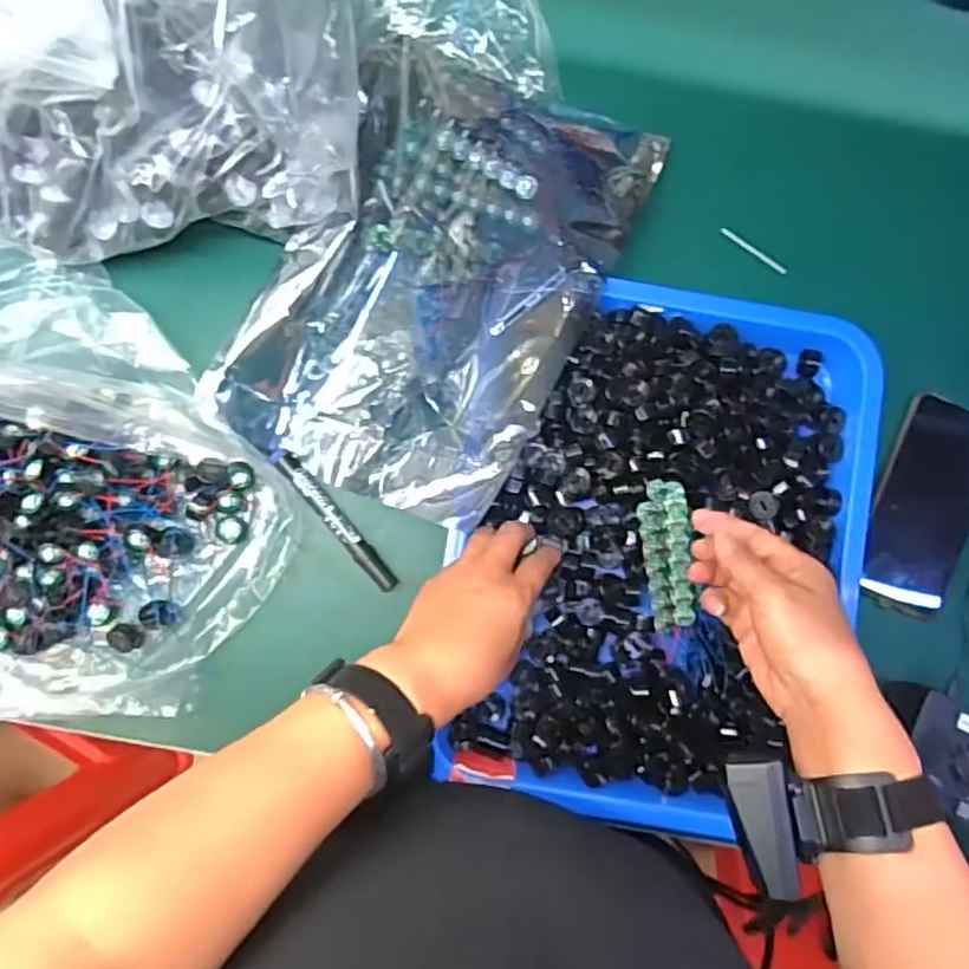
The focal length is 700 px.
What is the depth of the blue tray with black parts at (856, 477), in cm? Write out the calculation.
Edges: (784, 306), (599, 815)
True size ≈ 39.6 cm
Size in pixels = sqrt((784 - 599)^2 + (815 - 306)^2) = 542 px
Distance = focal length * true size / size in pixels = 700 * 39.6 / 542 = 51.1 cm
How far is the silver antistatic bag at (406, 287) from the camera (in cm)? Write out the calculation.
Edges: (529, 100), (333, 486)
True size ≈ 31.0 cm
Size in pixels = sqrt((529 - 333)^2 + (486 - 100)^2) = 433 px
Distance = focal length * true size / size in pixels = 700 * 31.0 / 433 = 50.1 cm
